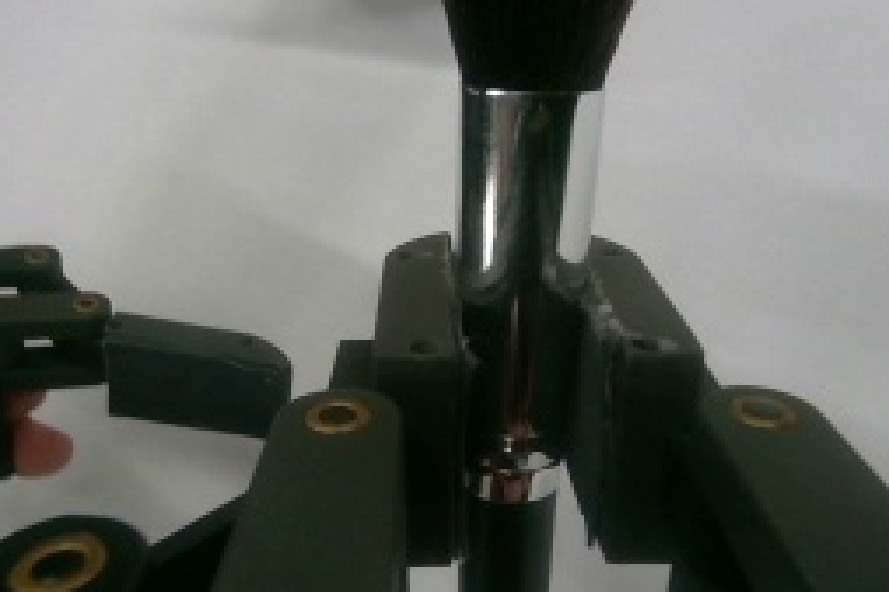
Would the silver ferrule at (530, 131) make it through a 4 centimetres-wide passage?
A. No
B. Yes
B
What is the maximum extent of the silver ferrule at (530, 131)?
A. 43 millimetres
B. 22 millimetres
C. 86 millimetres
B
